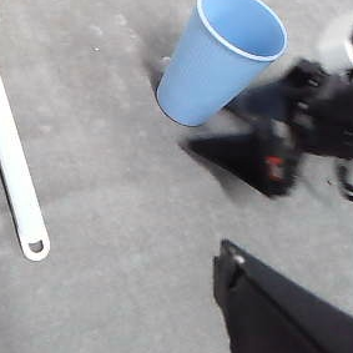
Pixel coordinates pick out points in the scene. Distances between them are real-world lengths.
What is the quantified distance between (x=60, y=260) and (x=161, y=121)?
0.176 metres

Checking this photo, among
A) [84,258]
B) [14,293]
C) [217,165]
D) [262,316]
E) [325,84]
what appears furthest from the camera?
[217,165]

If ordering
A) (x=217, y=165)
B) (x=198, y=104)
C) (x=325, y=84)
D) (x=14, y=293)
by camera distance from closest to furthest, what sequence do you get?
(x=14, y=293) → (x=325, y=84) → (x=198, y=104) → (x=217, y=165)

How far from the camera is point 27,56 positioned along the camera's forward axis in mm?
484

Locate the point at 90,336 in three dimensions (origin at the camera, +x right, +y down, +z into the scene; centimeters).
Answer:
(-5.7, 10.6, 37.8)

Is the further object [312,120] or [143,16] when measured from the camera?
[143,16]

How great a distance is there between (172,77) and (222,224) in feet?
0.427

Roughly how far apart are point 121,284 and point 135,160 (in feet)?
0.375

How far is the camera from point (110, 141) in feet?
1.559

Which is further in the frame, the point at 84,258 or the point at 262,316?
the point at 84,258

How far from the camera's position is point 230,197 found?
50.4 centimetres

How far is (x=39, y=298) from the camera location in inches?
14.74

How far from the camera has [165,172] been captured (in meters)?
0.485

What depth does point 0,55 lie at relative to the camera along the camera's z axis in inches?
18.54

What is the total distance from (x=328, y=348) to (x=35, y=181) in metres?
0.357

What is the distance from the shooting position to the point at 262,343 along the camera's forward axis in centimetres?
11.1

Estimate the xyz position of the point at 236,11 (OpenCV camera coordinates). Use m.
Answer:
(0.050, -0.138, 0.480)

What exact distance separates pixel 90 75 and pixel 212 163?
5.38 inches

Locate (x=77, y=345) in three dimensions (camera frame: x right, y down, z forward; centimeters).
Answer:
(-6.4, 11.1, 37.1)

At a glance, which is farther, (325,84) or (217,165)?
(217,165)

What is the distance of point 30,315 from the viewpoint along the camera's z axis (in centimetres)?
36.6

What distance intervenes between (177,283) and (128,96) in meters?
0.179

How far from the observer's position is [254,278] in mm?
113
